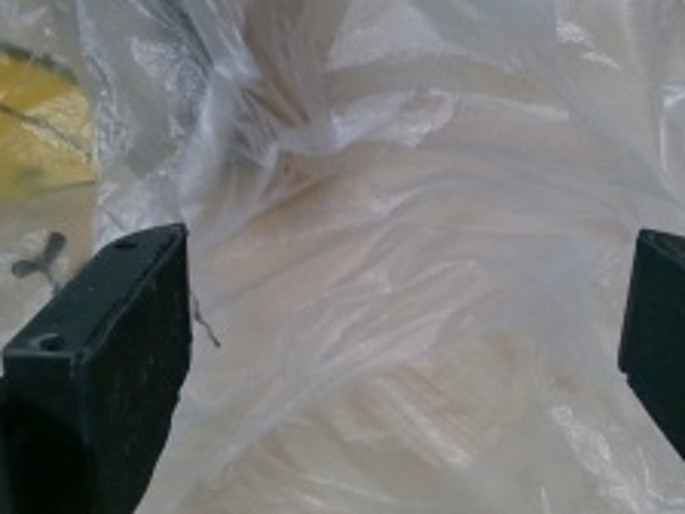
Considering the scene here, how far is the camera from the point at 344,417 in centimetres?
20.5

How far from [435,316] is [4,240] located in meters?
0.165

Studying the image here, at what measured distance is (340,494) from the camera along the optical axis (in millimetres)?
190

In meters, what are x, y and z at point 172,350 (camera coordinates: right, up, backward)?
(-0.023, -0.013, -0.091)

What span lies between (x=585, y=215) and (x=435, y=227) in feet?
0.184

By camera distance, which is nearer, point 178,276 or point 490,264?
point 178,276

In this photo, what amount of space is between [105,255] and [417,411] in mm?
136

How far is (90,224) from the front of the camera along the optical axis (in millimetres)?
256

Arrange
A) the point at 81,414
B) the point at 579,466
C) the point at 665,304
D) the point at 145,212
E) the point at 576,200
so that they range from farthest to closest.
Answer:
the point at 576,200 → the point at 145,212 → the point at 579,466 → the point at 665,304 → the point at 81,414

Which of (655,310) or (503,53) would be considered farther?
(503,53)

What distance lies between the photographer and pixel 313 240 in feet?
0.809

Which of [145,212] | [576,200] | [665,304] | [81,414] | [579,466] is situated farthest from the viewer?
[576,200]

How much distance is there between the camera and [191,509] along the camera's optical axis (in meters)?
0.189

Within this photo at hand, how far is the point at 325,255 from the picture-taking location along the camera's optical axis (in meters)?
0.242

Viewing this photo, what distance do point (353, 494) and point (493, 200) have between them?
4.75 inches

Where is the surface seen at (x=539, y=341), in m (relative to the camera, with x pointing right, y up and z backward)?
(0.064, -0.027, -0.217)

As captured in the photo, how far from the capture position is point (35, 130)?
257mm

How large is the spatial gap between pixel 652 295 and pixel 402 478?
0.388 ft

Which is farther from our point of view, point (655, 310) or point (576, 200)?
point (576, 200)

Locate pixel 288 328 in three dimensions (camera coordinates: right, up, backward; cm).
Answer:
(-1.8, -2.4, -22.5)

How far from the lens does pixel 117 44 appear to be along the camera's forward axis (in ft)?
0.676

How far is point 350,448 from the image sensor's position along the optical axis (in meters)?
0.199

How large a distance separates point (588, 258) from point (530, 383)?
2.17 inches
